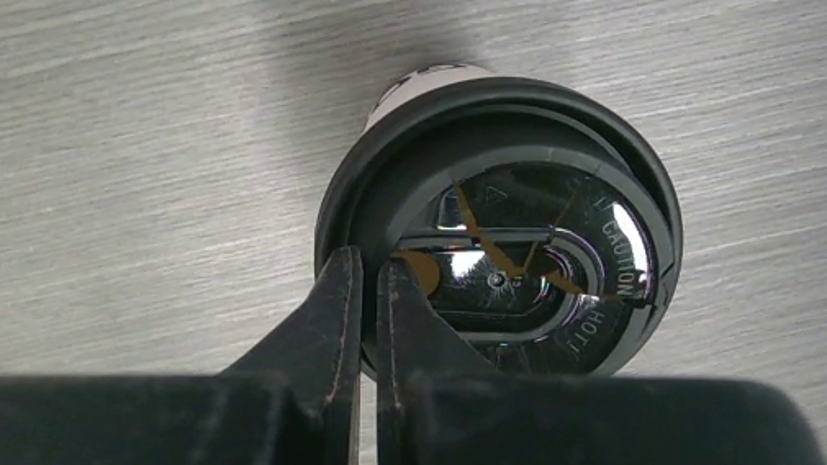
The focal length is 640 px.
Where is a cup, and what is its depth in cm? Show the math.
Location: (528, 205)
Endpoints: (361, 136), (670, 300)
Apparent size = sqrt((670 - 361)**2 + (300 - 136)**2) = 350 px
Actual size ~ 8.4 cm
Depth = focal length * actual size / apparent size = 640 * 8.4 / 350 = 15.4 cm
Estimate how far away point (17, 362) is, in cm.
27.3
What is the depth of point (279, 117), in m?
0.251
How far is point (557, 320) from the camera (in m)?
0.154
